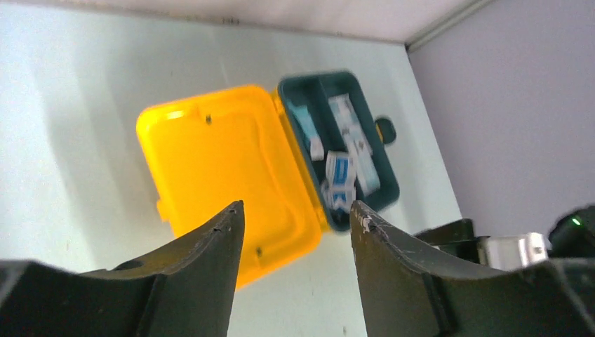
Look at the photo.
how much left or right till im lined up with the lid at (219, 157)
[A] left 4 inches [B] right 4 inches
[A] left 4 inches
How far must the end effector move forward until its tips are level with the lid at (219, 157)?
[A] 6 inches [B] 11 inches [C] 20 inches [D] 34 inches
[A] 6 inches
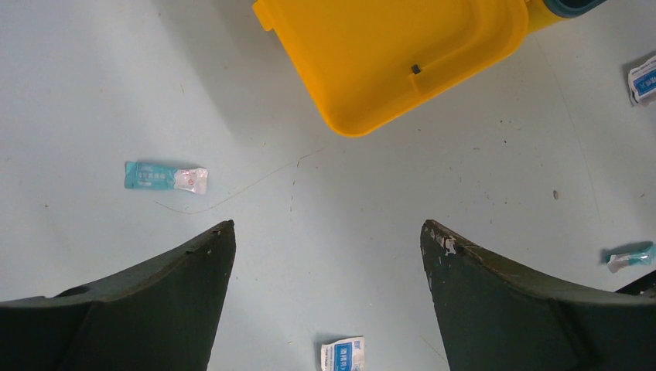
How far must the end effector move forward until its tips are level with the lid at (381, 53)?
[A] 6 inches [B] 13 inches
[A] 6 inches
